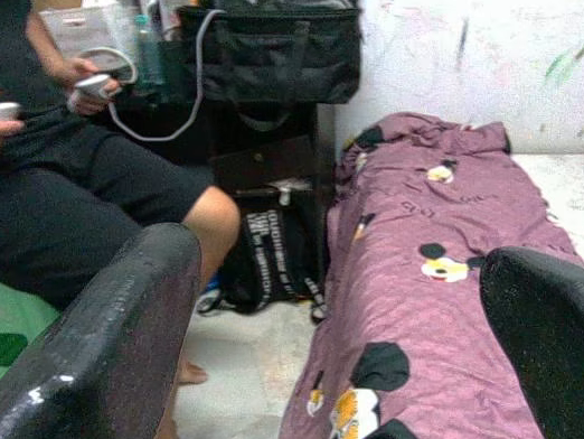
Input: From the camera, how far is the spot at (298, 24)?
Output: ~39.4 in
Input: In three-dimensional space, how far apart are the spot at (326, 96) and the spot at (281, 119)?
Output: ~4.7 in
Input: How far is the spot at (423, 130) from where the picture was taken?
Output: ~52.4 in
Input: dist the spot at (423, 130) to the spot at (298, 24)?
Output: ~20.7 in
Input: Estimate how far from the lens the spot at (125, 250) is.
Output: ~3.3 in
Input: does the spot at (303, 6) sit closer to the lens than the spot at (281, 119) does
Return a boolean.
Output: False
